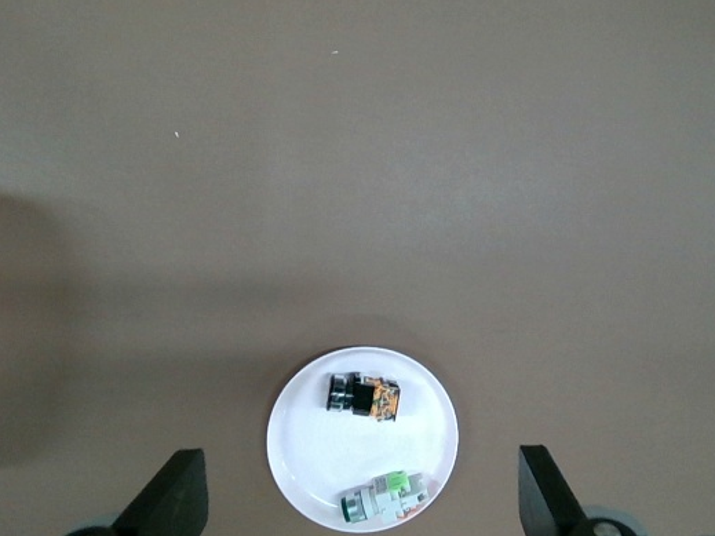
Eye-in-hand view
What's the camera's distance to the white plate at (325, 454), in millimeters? The camera is 524 millimeters from the white plate at (325, 454).
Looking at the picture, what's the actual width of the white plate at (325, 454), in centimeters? I'd estimate 18.5 centimeters.
